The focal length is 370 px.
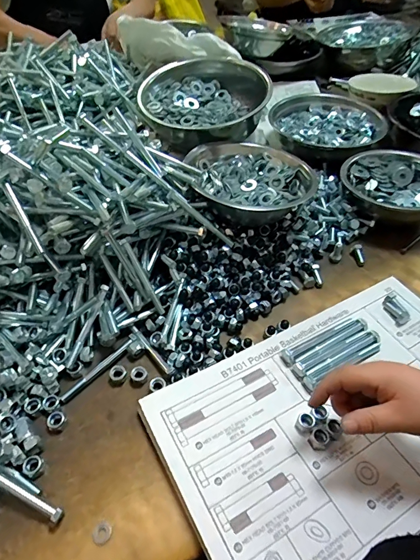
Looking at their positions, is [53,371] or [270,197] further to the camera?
[270,197]

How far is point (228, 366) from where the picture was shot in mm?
432

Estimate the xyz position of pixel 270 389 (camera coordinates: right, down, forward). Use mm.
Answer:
(66, 121, 413)

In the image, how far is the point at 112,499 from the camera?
34.9 centimetres

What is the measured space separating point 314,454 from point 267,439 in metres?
0.047

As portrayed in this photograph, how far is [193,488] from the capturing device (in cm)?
34.0

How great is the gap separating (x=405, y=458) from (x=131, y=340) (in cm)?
31.6

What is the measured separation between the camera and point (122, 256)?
45.0 cm

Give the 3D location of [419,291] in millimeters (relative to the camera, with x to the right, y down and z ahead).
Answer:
(298, 17, 531)

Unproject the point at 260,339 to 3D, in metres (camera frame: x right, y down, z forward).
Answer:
(0.063, 0.074, 0.468)

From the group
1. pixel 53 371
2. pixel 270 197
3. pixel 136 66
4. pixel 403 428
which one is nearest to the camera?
pixel 403 428

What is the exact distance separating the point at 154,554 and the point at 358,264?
447 millimetres

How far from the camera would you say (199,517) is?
325 millimetres

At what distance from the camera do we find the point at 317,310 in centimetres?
50.9

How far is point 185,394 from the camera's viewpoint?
405 millimetres

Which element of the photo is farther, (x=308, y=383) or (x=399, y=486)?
(x=308, y=383)

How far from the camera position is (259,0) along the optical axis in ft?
4.584

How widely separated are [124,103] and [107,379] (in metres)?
0.498

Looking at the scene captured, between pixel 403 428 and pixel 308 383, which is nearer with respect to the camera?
pixel 403 428

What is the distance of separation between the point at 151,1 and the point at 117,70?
65.6 centimetres

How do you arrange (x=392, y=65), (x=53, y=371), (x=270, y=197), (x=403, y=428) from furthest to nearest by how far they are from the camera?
(x=392, y=65)
(x=270, y=197)
(x=53, y=371)
(x=403, y=428)

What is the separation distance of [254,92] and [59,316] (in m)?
0.491

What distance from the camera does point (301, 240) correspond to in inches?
21.88
